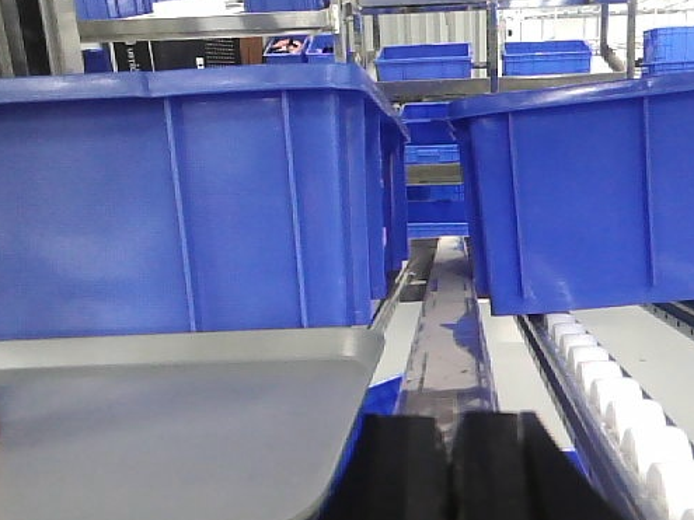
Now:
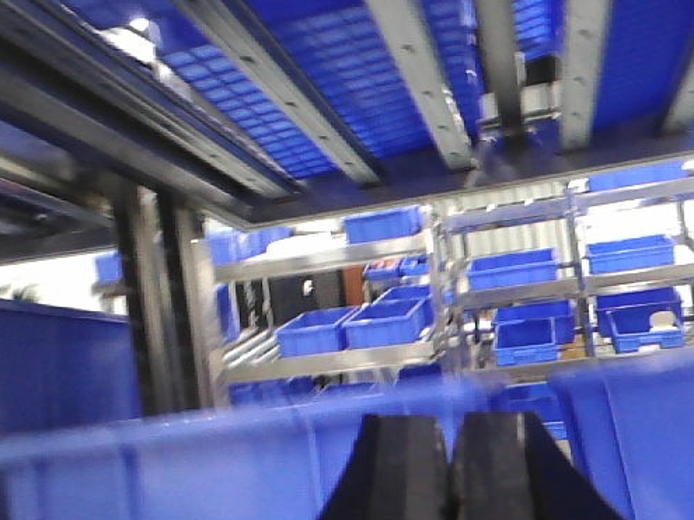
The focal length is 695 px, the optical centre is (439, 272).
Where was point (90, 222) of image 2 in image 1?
out of view
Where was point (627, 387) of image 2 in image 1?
[529, 121]
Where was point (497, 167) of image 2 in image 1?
out of view
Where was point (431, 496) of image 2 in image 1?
on the gripper
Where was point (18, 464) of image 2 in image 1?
out of view
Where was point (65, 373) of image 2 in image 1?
out of view
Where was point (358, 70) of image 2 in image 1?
out of view
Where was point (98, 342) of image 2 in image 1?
out of view
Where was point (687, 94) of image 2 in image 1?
out of view
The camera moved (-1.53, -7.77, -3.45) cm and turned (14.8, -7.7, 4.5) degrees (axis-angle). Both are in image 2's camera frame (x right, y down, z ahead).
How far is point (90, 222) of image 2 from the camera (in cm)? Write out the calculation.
In image 1: out of view, so can't triangulate
Depth by eye ~ 108.4 cm
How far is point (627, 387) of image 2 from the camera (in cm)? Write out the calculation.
In image 1: (529, 121)
Lens distortion: small
With the camera's turn undone = (529, 121) rotated by (-14.8, 7.7, -4.5) degrees = (618, 291)
Parallax in y = 291 - 387 = -96 px
Pixels from centre = 291 - 272 = 19 px
Depth = (focal length * move down - pixels from centre * move ahead) / parallax = (695 * (-7.77) - 19 * (-3.45)) / (-96) = (-5400.15 - (-65.55)) / (-96) = -5334.6 / (-96) = 55.6 cm
